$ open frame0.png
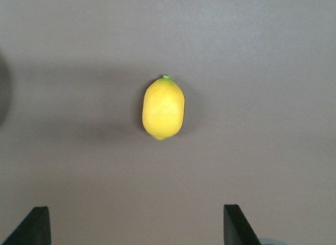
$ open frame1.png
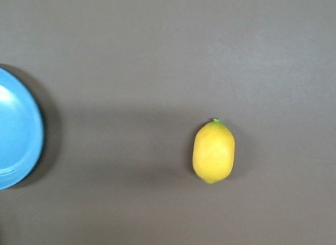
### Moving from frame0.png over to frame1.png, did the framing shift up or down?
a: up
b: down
a

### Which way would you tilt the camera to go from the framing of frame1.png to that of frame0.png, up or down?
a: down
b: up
a

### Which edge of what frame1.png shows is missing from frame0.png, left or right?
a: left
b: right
a

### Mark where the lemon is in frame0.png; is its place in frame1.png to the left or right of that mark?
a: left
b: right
b

